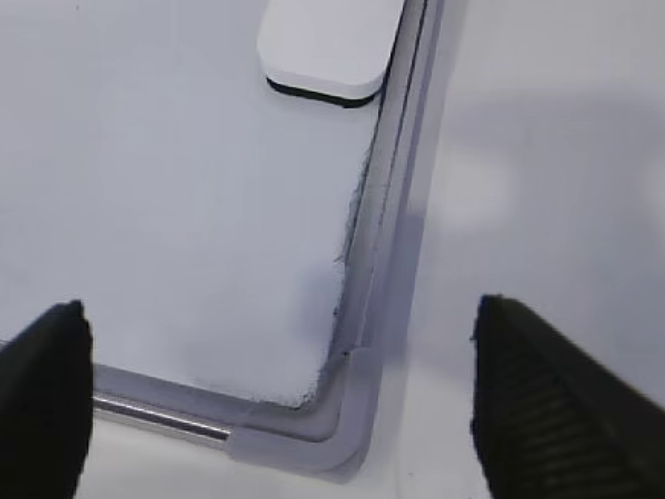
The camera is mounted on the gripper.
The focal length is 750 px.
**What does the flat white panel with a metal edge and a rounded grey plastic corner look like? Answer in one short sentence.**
It looks like a whiteboard.

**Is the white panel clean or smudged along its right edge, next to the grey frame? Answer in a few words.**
Smudged with dark marks

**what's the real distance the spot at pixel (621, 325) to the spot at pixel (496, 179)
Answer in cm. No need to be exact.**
distance from the spot at pixel (621, 325) to the spot at pixel (496, 179) is roughly 8 centimetres

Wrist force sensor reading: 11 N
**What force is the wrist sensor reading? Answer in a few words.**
11 N

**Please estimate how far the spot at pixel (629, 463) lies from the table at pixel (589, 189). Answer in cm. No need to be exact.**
The direct distance between the spot at pixel (629, 463) and the table at pixel (589, 189) works out to 29 centimetres.

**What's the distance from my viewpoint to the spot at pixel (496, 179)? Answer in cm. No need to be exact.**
The depth of the spot at pixel (496, 179) is 35 centimetres.

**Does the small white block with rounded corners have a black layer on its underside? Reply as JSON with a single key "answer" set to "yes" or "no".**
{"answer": "yes"}

